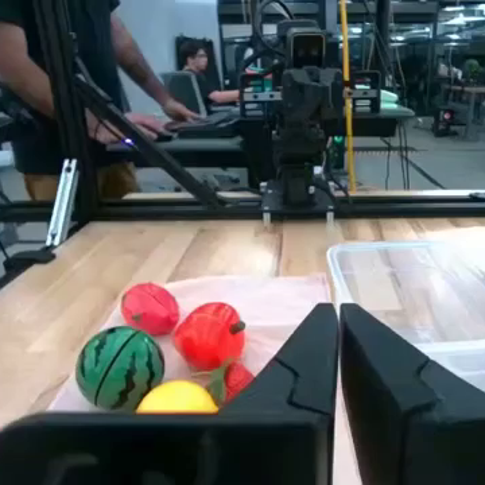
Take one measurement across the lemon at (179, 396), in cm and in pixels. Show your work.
True size: about 4.3 cm
Edges: (144, 396), (210, 396)
Size in the image = 210 - 144 = 66 px
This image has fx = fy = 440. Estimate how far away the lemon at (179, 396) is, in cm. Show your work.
Depth = focal length * true size / size in the image = 440 * 4.3 / 66 = 28.7 cm
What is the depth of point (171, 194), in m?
0.85
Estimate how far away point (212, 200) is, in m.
0.76
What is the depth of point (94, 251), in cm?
63.3
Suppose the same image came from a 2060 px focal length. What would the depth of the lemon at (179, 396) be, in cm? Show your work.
Depth = focal length * true size / size in the image = 2060 * 4.3 / 66 = 134.2 cm
